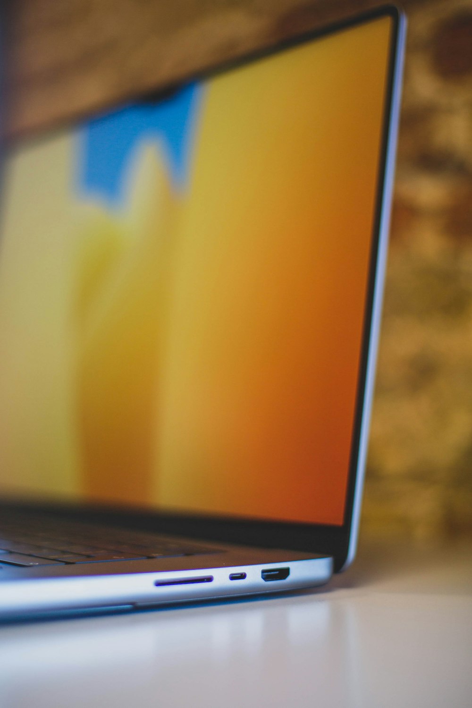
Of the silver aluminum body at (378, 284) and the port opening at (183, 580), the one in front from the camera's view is the port opening.
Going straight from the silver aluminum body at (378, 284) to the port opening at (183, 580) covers 6.0 in.
